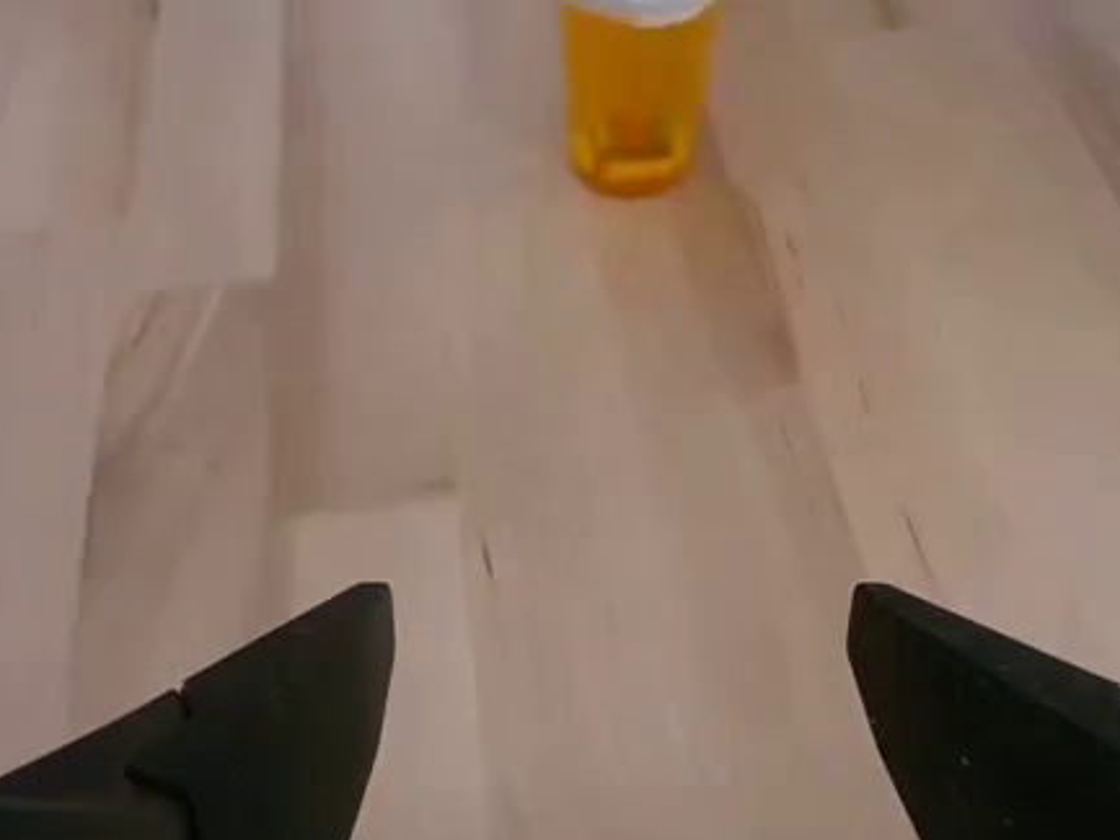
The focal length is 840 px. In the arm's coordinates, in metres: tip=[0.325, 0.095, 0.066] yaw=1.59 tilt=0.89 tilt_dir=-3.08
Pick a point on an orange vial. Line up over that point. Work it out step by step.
Orange vial: pixel (637, 40)
Where the gripper would land: (620, 740)
Gap right in the picture: about 0.009 m
Gap up in the picture: about 0.154 m
Picture right, in the arm's axes = (cos(yaw), sin(yaw)) = (cos(1.59), sin(1.59)) = (-0.019, 1.000)
Picture up, in the arm's axes = (-sin(yaw), cos(yaw)) = (-1.000, -0.019)
Move = gap right * picture right + gap up * picture up = 0.009 * (-0.019, 1.000) + 0.154 * (-1.000, -0.019) = (-0.154, 0.006) m
Goal = tip + move = (0.325, 0.095) + (-0.154, 0.006) = (0.171, 0.101) m
Length of the move = sqrt((-0.154)^2 + 0.006^2) = 0.154 m
Lined up to begin with (within 0.02 m)? 0.154 >= 0.02, so no
